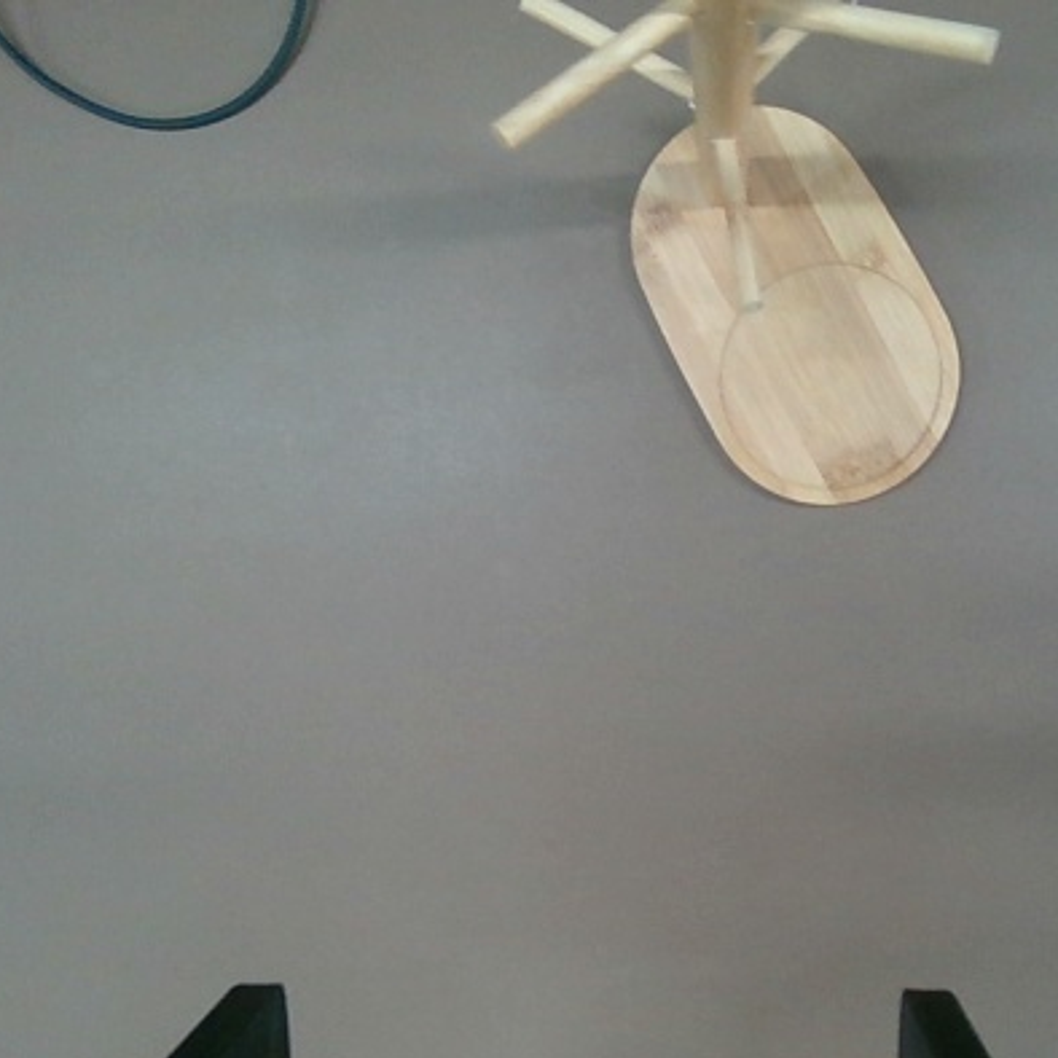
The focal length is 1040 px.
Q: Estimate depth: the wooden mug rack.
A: 55.9 cm
